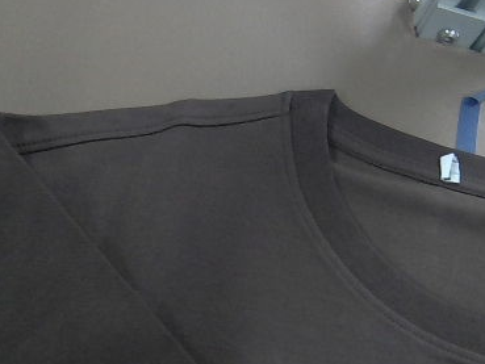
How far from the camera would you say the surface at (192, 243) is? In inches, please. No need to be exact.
It's 10 in away.
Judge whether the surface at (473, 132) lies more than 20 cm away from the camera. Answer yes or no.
Yes.
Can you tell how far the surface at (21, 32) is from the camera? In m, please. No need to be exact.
The depth is 0.28 m.
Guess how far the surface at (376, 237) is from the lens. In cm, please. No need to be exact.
Depth: 27 cm.
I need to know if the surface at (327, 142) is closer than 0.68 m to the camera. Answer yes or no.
Yes.
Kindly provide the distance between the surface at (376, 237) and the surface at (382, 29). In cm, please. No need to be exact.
Looks like 12 cm.
